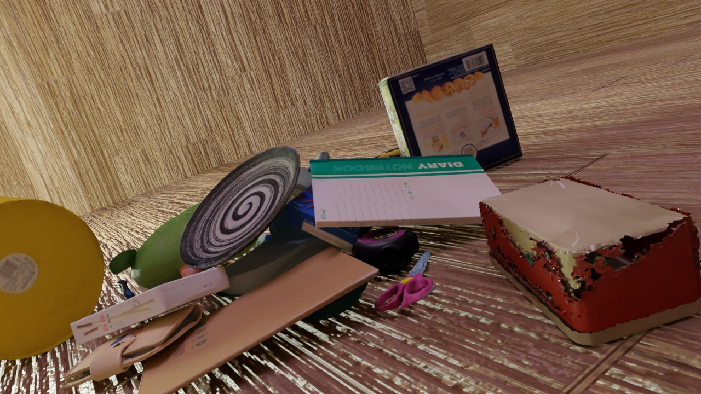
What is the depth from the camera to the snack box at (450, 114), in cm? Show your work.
Edge pixels: (394, 135), (507, 98)
Real size across the view: about 18.0 cm
Size in pixels = sqrt((507 - 394)^2 + (135 - 98)^2) = 119 px
Focal length: about 500 px
Distance = focal length * real size / size in pixels = 500 * 18.0 / 119 = 75.6 cm
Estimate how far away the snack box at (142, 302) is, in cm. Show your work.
Edge pixels: (72, 333), (227, 275)
Real size across the view: about 17.1 cm
Size in pixels = sqrt((227 - 72)^2 + (333 - 275)^2) = 165 px
Distance = focal length * real size / size in pixels = 500 * 17.1 / 165 = 51.8 cm
